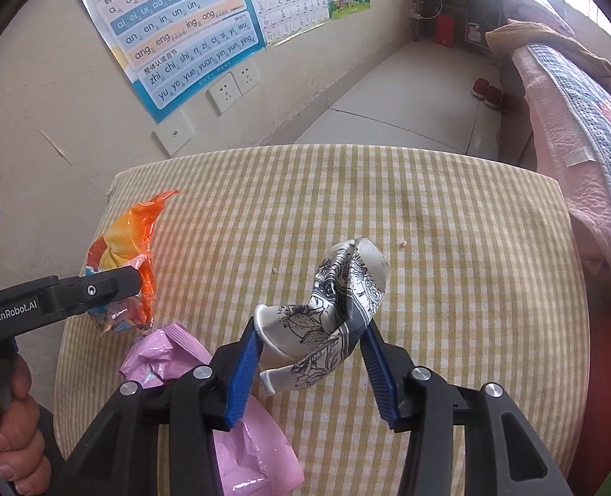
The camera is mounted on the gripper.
pink wrapper (x, y):
column 244, row 435
sensor-to-crushed white paper cup distance (centimeters):
10.4
